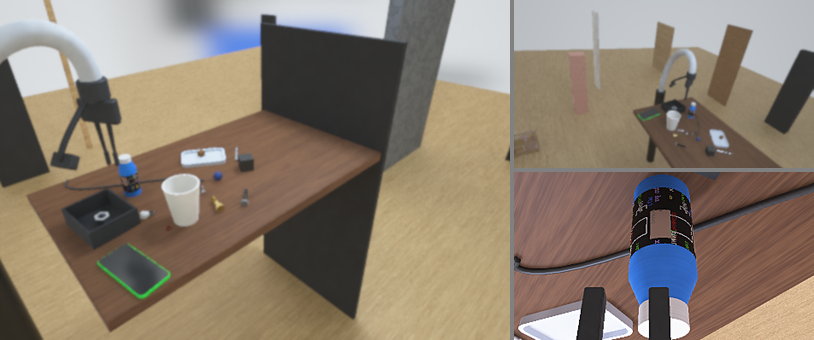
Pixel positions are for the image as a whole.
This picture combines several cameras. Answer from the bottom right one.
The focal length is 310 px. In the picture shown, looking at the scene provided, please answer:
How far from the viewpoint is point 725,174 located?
23.7cm

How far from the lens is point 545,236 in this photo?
0.955ft

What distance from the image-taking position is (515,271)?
13.23 inches

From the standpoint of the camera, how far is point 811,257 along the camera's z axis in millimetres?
324

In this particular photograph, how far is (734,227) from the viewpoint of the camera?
28.6cm

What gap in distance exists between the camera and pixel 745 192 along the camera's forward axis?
0.252 metres

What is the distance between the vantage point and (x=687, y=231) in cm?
21.1
